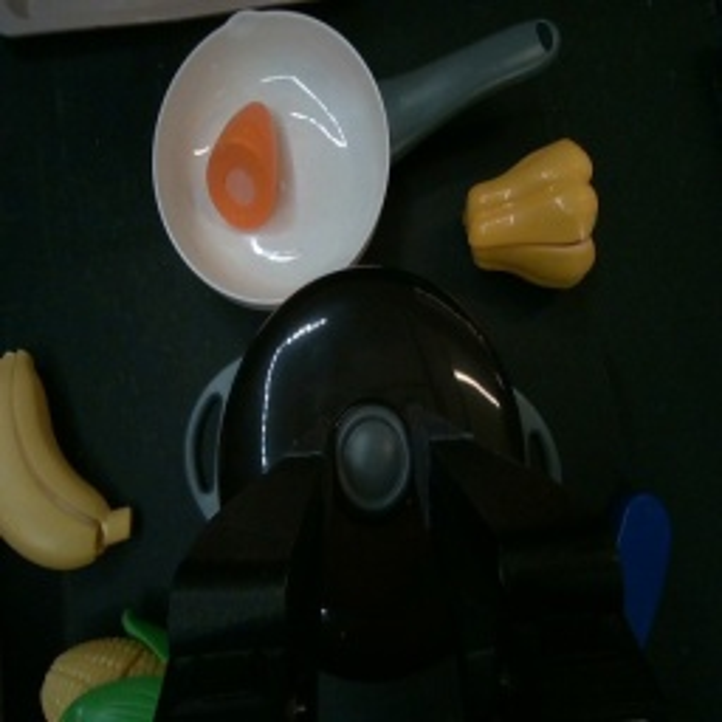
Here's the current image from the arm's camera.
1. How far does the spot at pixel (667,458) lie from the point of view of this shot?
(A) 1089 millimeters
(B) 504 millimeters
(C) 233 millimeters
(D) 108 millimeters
(C)
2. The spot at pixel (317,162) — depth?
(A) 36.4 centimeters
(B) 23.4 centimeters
(B)
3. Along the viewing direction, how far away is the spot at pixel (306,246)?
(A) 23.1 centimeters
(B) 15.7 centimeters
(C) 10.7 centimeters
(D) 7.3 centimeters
(A)
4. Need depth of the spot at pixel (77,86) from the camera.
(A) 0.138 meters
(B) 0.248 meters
(B)
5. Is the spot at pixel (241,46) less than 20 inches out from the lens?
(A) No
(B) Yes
(B)
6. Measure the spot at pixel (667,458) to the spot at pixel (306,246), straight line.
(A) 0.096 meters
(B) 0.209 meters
(B)
